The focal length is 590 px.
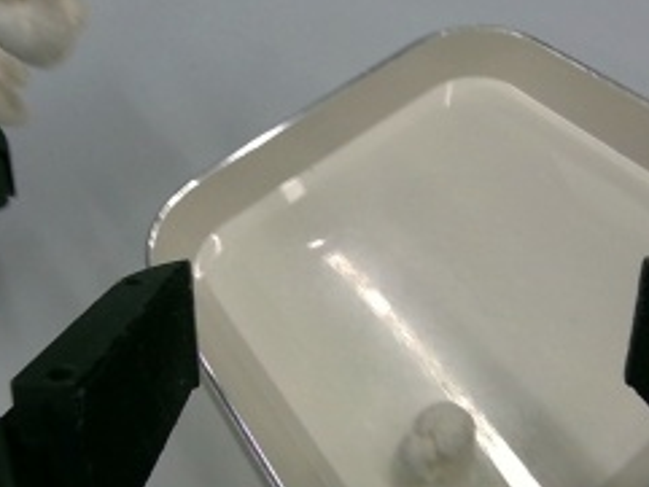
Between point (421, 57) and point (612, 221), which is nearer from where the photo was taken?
point (612, 221)

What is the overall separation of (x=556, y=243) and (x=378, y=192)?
0.060 meters

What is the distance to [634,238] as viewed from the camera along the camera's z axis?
0.164 m

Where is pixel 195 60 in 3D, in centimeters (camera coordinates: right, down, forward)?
(-5.7, -8.2, 26.8)

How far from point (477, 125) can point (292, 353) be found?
10.4cm

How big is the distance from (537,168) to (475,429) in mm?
90

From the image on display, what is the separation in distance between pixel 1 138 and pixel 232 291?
0.248ft

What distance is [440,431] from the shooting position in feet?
0.412

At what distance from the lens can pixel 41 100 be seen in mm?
275

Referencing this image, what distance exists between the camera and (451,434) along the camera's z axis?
12.5cm

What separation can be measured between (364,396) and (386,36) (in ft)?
0.526

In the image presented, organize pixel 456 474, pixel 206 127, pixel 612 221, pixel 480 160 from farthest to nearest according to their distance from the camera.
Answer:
pixel 206 127
pixel 480 160
pixel 612 221
pixel 456 474

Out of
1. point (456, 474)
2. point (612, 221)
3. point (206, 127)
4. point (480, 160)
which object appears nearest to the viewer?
point (456, 474)

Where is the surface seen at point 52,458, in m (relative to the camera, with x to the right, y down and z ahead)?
(-0.029, 0.023, 0.063)

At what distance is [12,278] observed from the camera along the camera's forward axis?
0.700 ft

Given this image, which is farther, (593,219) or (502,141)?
(502,141)

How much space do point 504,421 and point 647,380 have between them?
0.058m

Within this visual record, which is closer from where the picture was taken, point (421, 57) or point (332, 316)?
point (332, 316)

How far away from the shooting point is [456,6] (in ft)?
0.822

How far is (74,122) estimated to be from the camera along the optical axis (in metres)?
0.260

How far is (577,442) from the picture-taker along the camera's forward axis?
0.135m

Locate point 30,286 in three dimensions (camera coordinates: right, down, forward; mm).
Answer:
(-102, 15, 209)

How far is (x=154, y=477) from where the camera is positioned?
0.158 metres
